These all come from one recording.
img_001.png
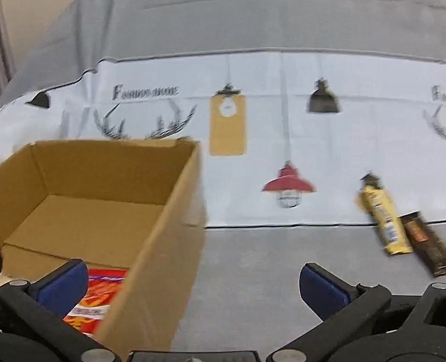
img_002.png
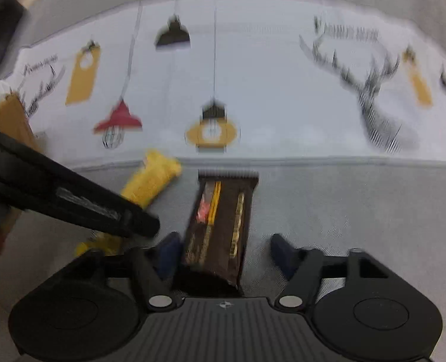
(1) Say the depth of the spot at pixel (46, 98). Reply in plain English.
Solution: The camera is 11.5 inches from the spot at pixel (46, 98).
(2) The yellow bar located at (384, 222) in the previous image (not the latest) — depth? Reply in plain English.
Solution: I'd say 15.8 inches.
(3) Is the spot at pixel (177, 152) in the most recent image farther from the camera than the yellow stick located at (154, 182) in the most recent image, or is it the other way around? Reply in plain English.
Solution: The more distant is the spot at pixel (177, 152) in the most recent image.
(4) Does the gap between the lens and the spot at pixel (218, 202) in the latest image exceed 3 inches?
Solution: yes
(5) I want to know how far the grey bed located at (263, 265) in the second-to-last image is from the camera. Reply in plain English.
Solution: The grey bed located at (263, 265) in the second-to-last image sits about 15.4 inches away.
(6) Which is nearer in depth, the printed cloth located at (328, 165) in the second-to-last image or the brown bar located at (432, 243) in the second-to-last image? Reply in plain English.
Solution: Should be the brown bar.
